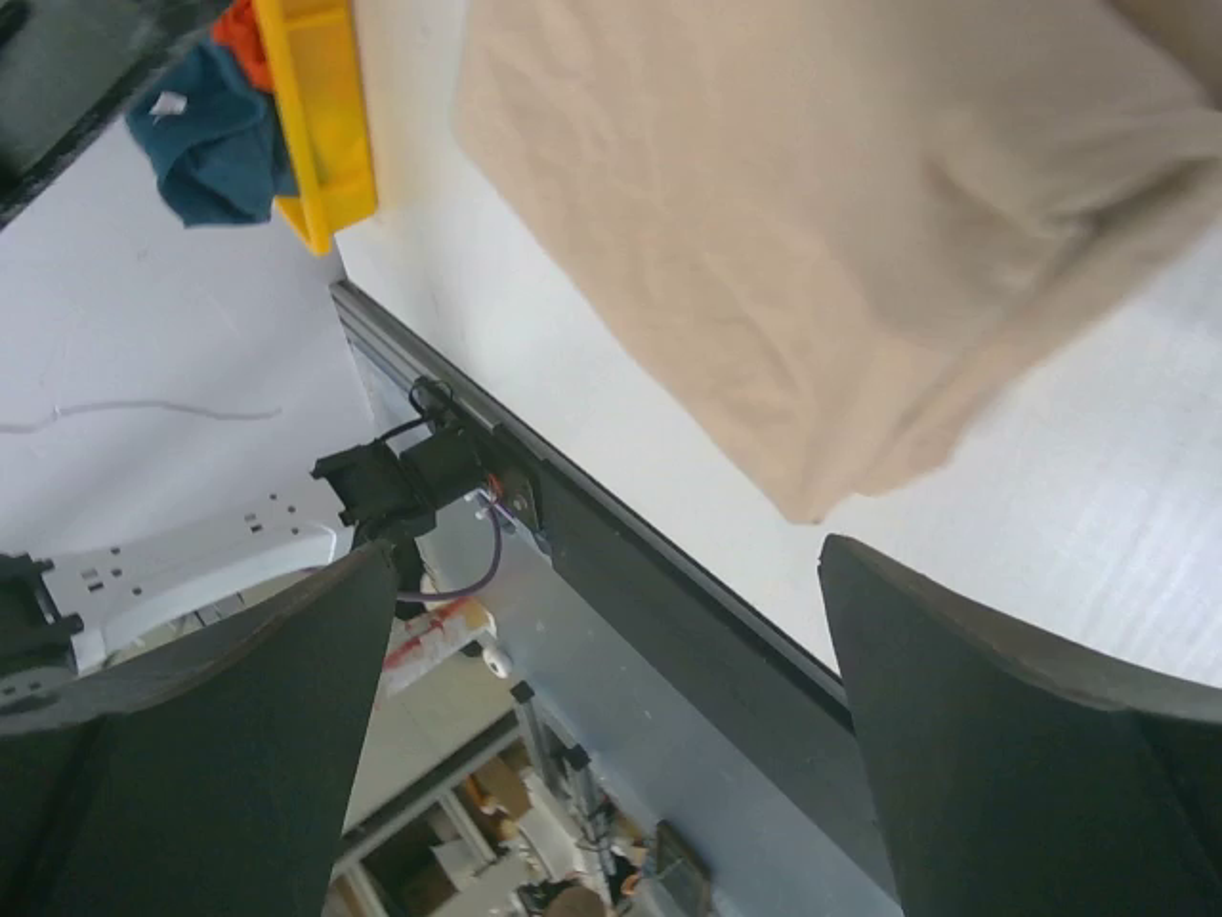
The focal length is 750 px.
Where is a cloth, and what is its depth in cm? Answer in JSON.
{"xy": [218, 153], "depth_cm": 48.5}
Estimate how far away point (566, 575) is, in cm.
66.0
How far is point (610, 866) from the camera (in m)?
1.10
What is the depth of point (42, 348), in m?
0.70
